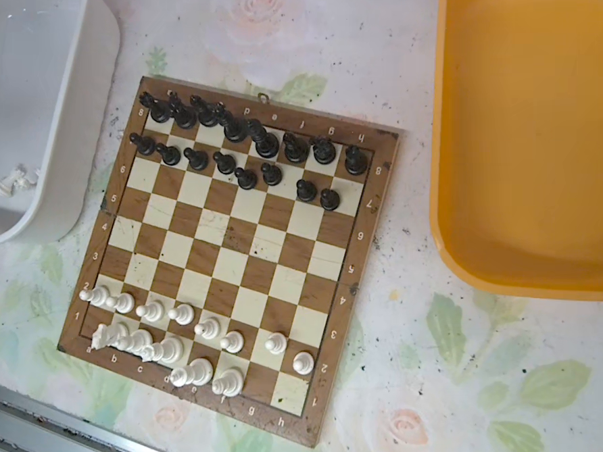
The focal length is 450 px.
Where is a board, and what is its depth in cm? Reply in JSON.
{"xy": [255, 256], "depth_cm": 37.2}
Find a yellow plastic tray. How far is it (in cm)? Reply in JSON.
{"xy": [570, 211], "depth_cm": 34.3}
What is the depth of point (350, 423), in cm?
35.8
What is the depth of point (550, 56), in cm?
35.9
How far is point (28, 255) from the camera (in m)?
0.430
